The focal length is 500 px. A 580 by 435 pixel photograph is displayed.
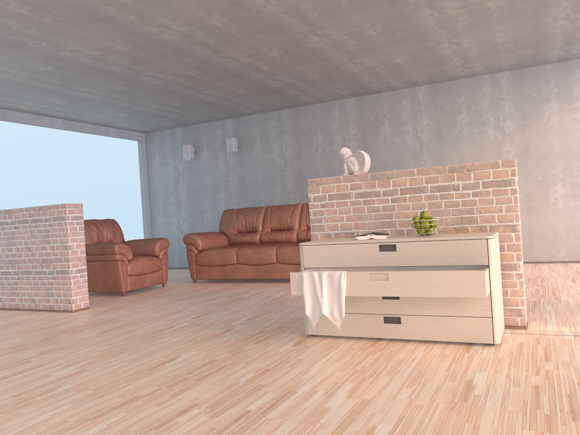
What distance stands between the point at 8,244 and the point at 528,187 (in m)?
6.11

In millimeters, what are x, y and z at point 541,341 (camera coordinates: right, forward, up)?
(1411, 2816, -694)

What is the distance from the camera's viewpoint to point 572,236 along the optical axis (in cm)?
617

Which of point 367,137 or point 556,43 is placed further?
point 367,137

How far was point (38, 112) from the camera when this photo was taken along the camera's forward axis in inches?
277

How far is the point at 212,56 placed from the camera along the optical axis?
5132 mm

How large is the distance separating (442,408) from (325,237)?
6.03 feet

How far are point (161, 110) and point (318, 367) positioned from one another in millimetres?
5685

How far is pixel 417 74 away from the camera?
6.31 m

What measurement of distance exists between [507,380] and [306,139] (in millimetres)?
5844

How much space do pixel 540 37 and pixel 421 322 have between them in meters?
3.80

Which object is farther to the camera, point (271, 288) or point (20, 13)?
point (271, 288)

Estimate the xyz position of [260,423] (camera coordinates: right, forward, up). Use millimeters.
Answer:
(-112, 1935, -793)

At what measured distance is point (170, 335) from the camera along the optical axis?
3589 millimetres

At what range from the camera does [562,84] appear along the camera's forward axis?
6.17 meters

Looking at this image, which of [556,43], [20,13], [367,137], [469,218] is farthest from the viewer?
[367,137]

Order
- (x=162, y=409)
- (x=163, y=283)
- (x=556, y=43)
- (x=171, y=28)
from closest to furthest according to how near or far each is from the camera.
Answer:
(x=162, y=409), (x=171, y=28), (x=556, y=43), (x=163, y=283)

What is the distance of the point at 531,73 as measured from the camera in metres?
6.32

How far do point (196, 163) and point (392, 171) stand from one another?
572 cm

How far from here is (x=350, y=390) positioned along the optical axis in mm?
2231

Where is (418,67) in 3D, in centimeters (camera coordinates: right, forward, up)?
(154, 601, 179)

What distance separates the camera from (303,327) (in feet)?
11.7

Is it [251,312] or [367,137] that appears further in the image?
[367,137]
